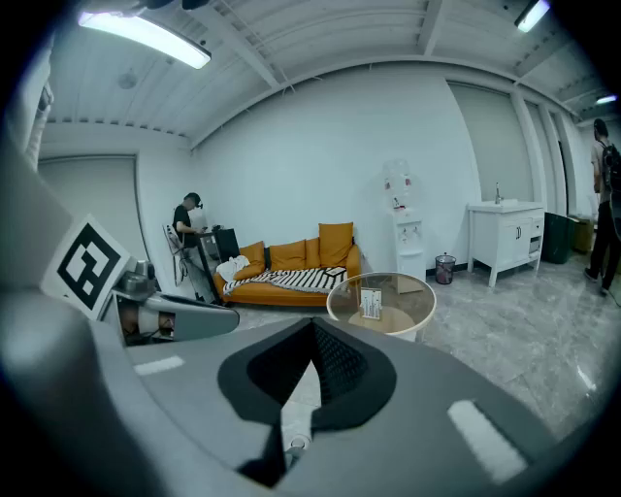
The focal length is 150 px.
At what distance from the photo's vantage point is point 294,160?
5.274 feet

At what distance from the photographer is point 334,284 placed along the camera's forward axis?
3.722 ft

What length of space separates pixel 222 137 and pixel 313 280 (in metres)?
2.617

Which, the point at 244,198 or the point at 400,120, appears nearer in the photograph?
the point at 400,120

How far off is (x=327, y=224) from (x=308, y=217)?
25.9cm

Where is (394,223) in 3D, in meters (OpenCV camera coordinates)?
(0.720, -0.196, 1.169)

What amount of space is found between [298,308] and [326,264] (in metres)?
0.546

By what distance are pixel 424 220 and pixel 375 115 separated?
1.241 meters

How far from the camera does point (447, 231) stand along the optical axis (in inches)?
47.61

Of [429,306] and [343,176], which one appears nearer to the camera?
[429,306]

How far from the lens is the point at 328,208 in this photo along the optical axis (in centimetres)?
160.9

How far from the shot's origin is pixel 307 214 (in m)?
1.704

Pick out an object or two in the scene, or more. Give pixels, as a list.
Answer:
- round glass worktop (430,312)

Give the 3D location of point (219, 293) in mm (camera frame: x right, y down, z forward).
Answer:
(-1119, 578, 1570)

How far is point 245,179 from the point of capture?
1.873 m

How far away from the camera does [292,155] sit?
5.248 feet

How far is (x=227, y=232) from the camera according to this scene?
2.026m
